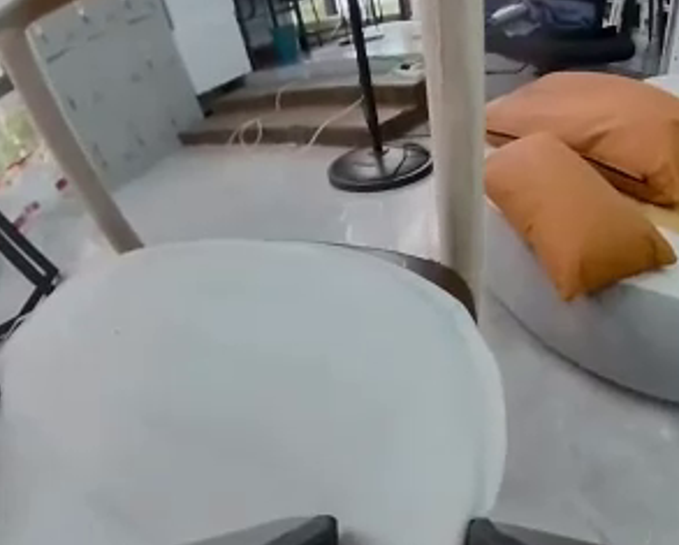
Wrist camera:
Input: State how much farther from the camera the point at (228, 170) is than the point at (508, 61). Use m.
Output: 0.64m
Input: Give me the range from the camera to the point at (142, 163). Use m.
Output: 2.75m
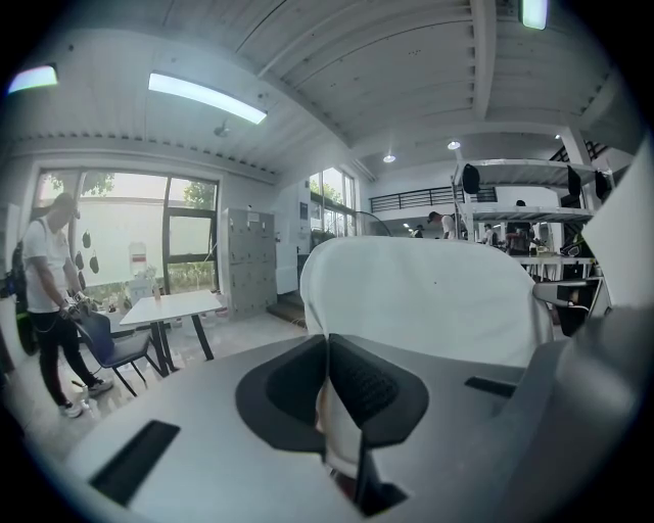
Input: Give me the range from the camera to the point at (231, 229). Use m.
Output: 2.42m
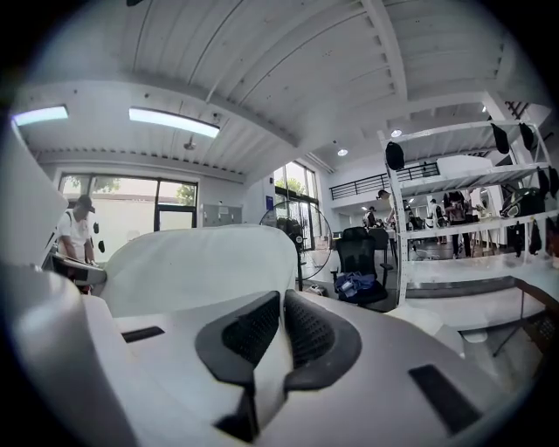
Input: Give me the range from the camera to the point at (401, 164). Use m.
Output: 0.95m
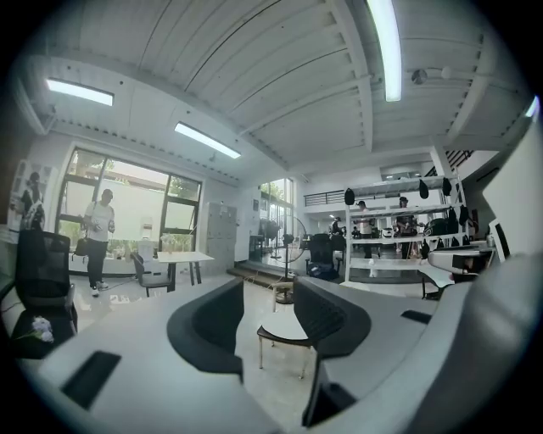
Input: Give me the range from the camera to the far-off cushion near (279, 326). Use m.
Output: 0.84m
